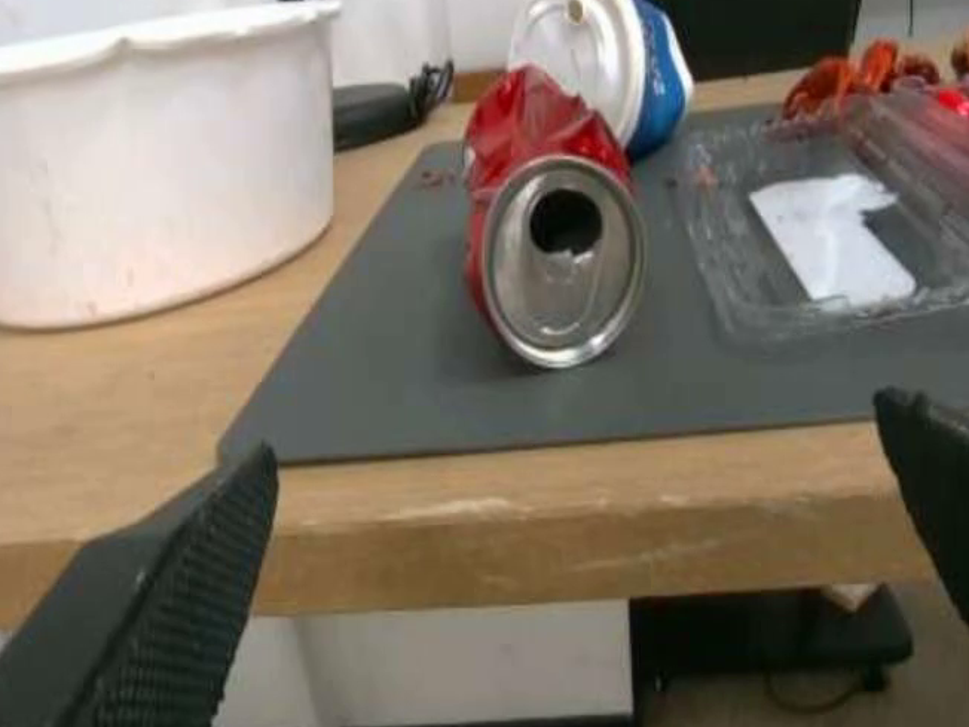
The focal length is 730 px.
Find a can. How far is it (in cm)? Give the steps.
Position in the image: (553, 268)
Edges: (555, 82), (555, 367)
Span in the image = 367 - 82 = 285 px
True span ≈ 10.0 cm
Depth = focal length × true span / span in the image = 730 × 10.0 / 285 = 25.6 cm
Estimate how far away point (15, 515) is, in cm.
23.0
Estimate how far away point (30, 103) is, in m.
0.29
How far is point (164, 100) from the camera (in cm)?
30.9
